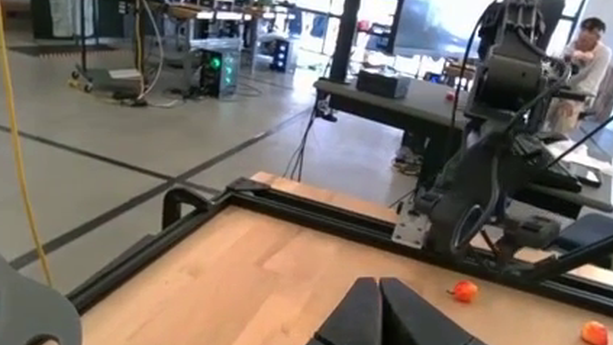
* **the point at x=264, y=144 compared to the point at x=422, y=279, nearer:** point at x=422, y=279
* **the point at x=241, y=205 range from camera (m):** 0.80
* **farther target (the point at x=144, y=255, the point at x=193, y=148):** point at x=193, y=148
* **distance the point at x=200, y=184 to the point at x=144, y=255 (m):** 2.42
